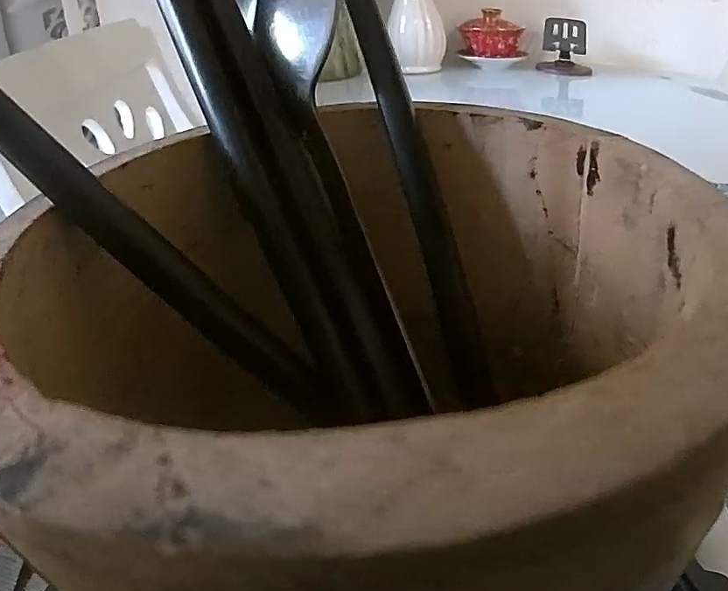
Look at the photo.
Please verify whether the lens is less than 6 cm from point (483, 256). Write 1 for yes and 0 for no.
Answer: 0
Find the distance between point (130, 335) and the camera.
Answer: 8 cm.
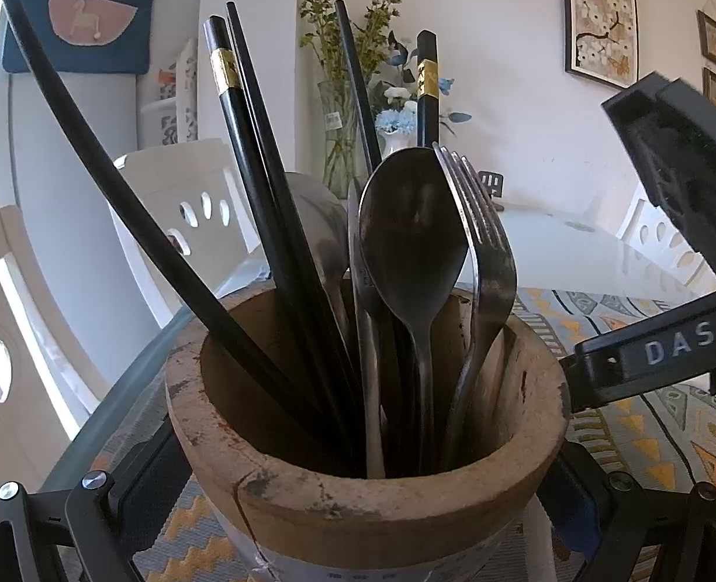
Please verify whether the lens is less than 10 cm from point (66, 442). Write 1 for yes and 0 for no.
Answer: 0
Find the distance between point (570, 120) and the camera.
Answer: 82 cm.
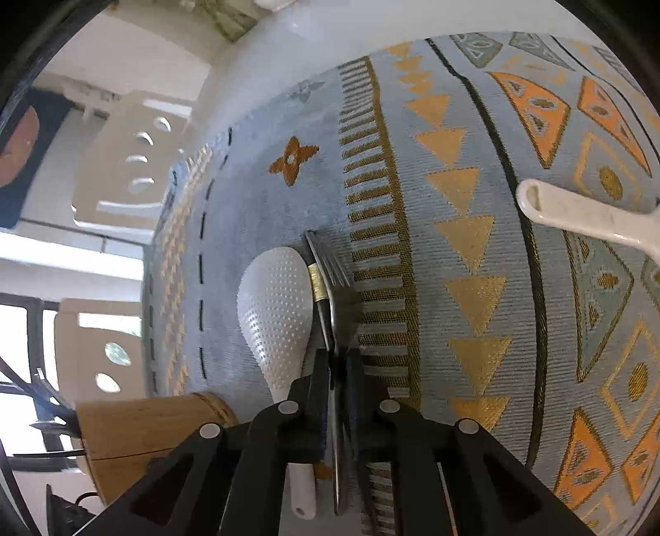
Please verify whether the lens is less than 10 cm from point (162, 369). Write 1 for yes and 0 for no.
Answer: 0
Find the distance between point (533, 375) and the camera.
Answer: 8 cm.
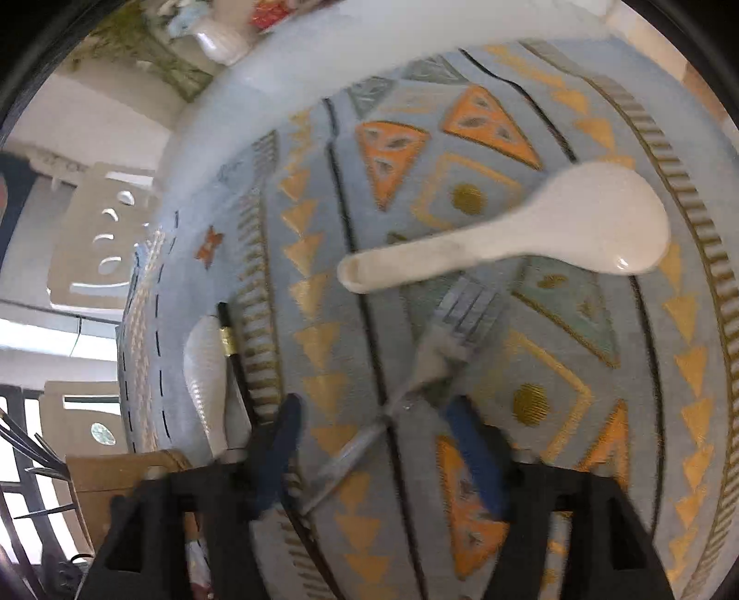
Please verify whether the lens is less than 10 cm from point (270, 499). Write 1 for yes and 0 for no.
Answer: 1
Find the distance between point (513, 245) and the camera.
Answer: 11 cm.
